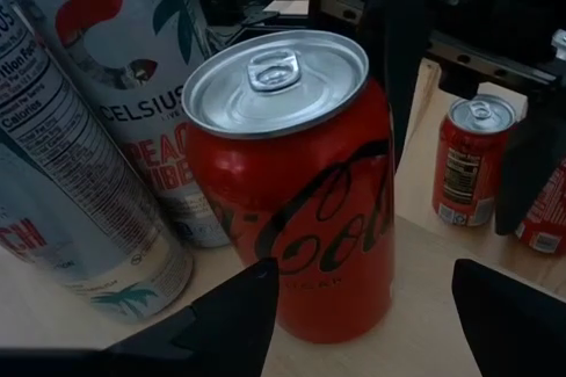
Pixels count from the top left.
If the Coke can at (477, 123) started tipping sideways toward the red can at (287, 106), which side of the Coke can at (477, 123), left or right as the camera sees it, would need a brace? -> left
Would the Coke can at (477, 123) have to shift right in the image to move horizontally toward the red can at (287, 106)? -> no
